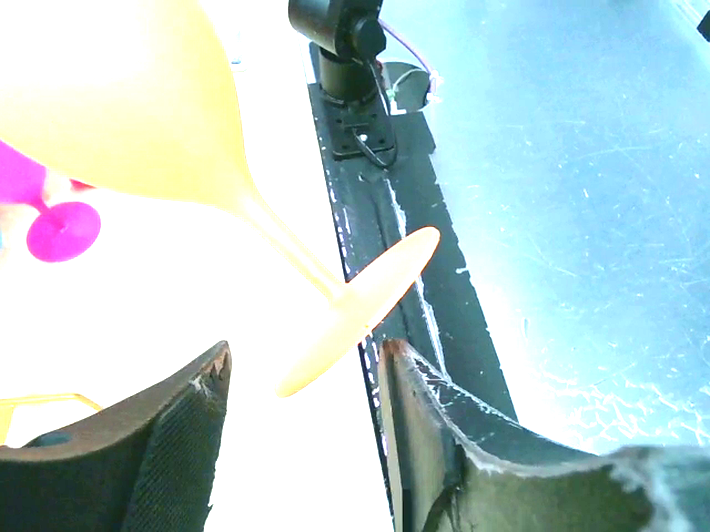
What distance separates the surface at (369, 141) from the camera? Close to 52.1cm.
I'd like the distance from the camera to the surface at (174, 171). It's roughly 13.6cm from the lens.
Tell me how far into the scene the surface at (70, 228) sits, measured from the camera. The surface at (70, 228) sits about 47.3cm away.
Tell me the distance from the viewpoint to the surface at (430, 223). Close to 47.3cm.
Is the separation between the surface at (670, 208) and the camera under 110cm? Yes.
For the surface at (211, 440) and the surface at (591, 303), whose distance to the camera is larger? It would be the surface at (591, 303).
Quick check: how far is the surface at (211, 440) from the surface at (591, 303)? It's about 39.8cm.
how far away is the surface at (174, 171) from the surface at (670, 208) Roughly 50.9cm in a straight line.
